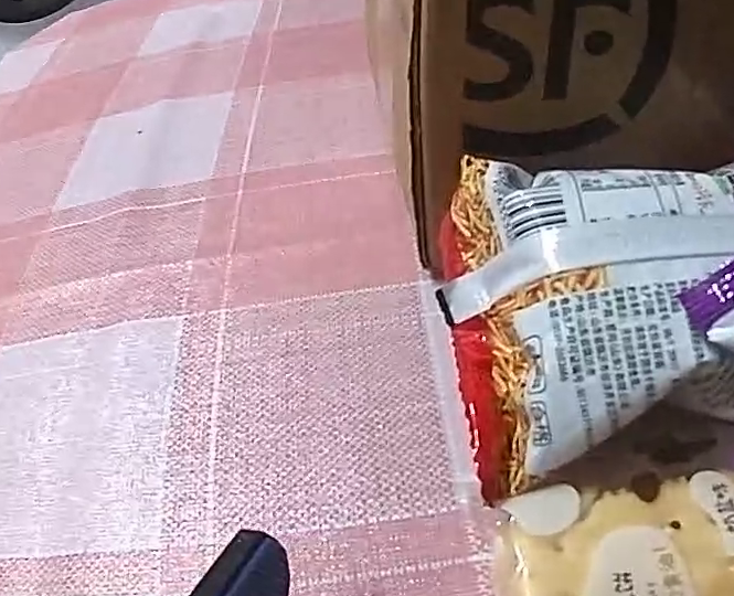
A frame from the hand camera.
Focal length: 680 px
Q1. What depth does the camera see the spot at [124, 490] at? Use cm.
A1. It's about 22.1 cm away.

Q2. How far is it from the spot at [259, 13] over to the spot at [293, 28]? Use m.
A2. Just about 0.054 m.

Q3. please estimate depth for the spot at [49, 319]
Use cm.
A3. I'd say 28.5 cm.

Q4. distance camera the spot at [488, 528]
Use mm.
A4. The camera is 195 mm from the spot at [488, 528].

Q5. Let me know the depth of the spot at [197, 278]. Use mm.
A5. Depth: 294 mm.

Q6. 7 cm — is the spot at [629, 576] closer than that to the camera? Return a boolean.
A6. False

